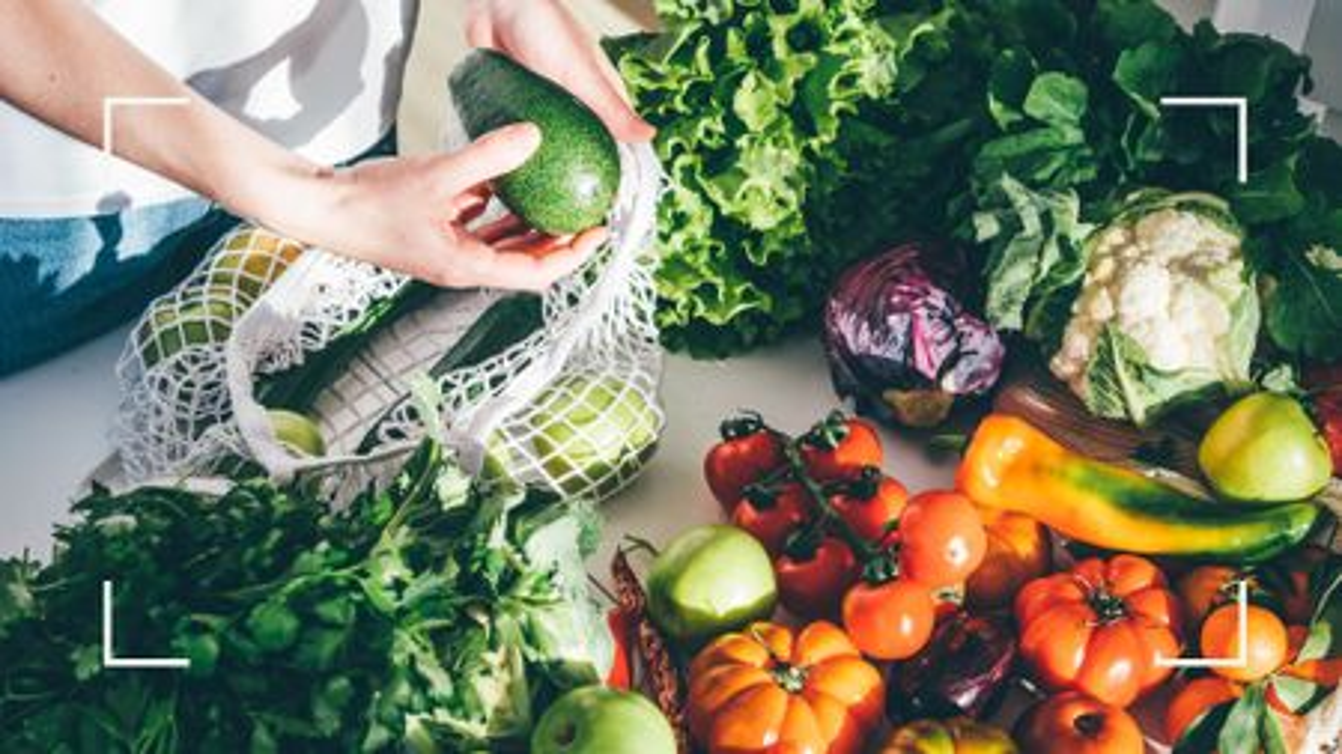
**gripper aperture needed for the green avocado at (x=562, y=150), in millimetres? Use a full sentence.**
The width of the green avocado at (x=562, y=150) is 66 millimetres.

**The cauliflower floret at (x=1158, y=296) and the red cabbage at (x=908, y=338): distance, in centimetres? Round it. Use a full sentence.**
distance from the cauliflower floret at (x=1158, y=296) to the red cabbage at (x=908, y=338) is roughly 15 centimetres

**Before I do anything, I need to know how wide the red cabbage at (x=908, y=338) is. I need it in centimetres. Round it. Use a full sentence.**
For the red cabbage at (x=908, y=338), the width is 10 centimetres.

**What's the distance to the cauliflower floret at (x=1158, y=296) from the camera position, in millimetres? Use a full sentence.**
The z-distance from the camera to the cauliflower floret at (x=1158, y=296) is 1519 millimetres.

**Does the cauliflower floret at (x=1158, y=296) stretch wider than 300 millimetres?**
No.

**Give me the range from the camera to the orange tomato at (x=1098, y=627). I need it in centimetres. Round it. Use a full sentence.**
The camera is separated from the orange tomato at (x=1098, y=627) by 141 centimetres.

